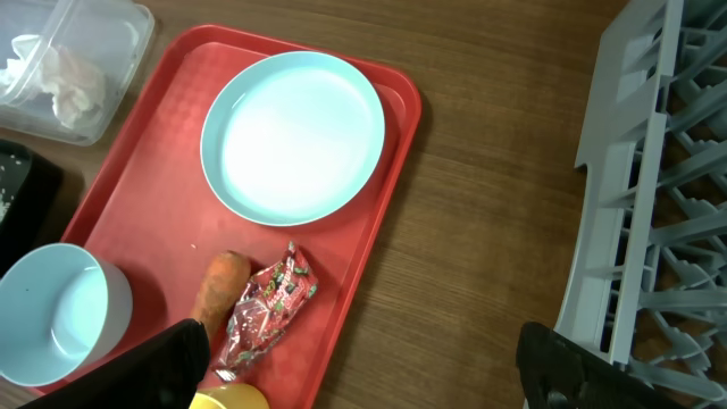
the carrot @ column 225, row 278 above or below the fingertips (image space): Above
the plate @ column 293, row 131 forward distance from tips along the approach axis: 30.3 centimetres
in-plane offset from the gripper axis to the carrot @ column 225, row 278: 11.5 centimetres left, 11.6 centimetres down
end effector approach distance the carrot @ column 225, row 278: 18.4 centimetres
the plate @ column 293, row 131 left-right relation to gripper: Left
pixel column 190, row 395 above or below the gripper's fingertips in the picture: Below
